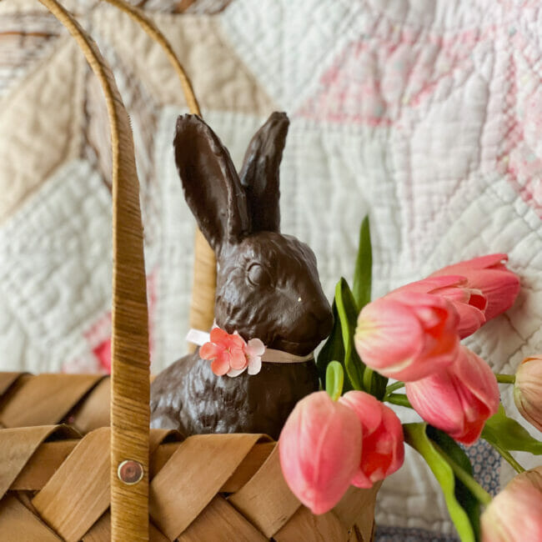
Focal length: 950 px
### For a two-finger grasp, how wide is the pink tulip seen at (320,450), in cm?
3.2 centimetres.

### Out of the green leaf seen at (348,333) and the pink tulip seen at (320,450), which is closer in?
The pink tulip.

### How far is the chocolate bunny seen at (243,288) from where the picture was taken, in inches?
18.4 inches.

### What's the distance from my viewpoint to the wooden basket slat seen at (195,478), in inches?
16.1 inches.

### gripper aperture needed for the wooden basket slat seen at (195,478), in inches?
1.0 inches.

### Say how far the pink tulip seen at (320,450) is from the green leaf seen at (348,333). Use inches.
3.6 inches.

